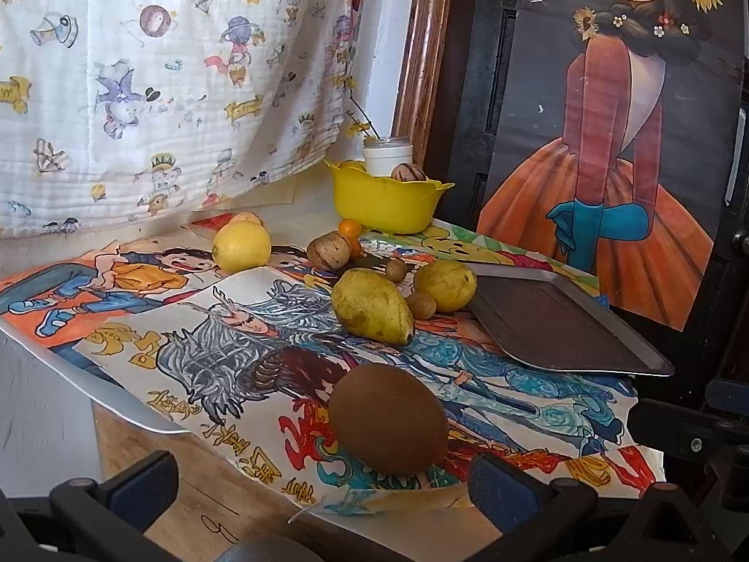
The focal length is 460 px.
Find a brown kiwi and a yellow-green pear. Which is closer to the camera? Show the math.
Brown kiwi: pixel (389, 419), depth ≈ 20.9 cm
Yellow-green pear: pixel (371, 305), depth ≈ 33.8 cm
Depths: 20.9 < 33.8
Closer: brown kiwi
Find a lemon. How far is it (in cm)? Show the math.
Location: (241, 246)
Endpoints: (212, 252), (269, 237)
Apparent size = √((269 − 212)² + (252 − 237)²) = 59 px
True size ≈ 5.9 cm
Distance = focal length × true size / apparent size = 460 × 5.9 / 59 = 46.0 cm
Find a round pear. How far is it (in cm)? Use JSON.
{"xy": [445, 284], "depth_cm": 41.5}
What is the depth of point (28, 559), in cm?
5.7
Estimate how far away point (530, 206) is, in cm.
94.8
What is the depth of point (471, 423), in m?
0.278
